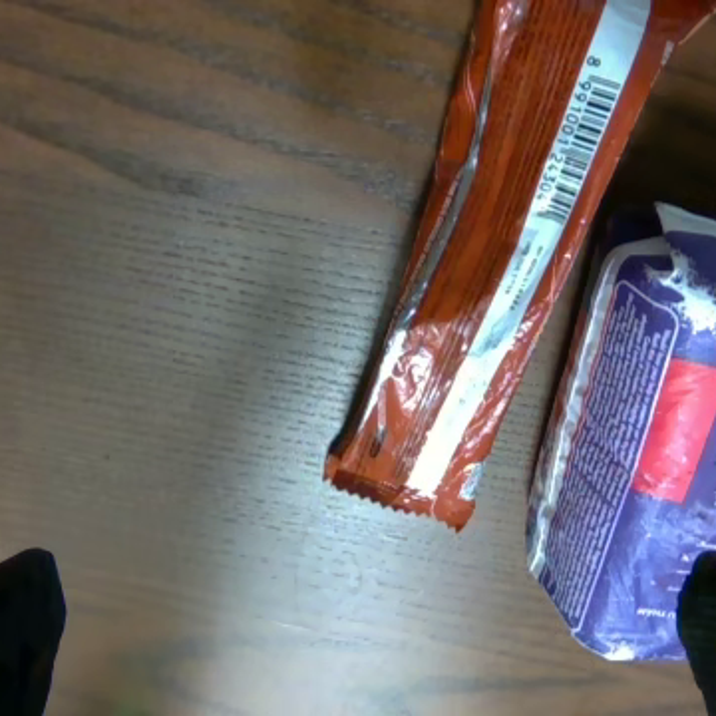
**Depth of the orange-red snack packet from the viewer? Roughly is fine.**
About 14 centimeters.

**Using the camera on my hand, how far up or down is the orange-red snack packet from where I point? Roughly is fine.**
Up: 7 centimeters.

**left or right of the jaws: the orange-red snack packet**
Right.

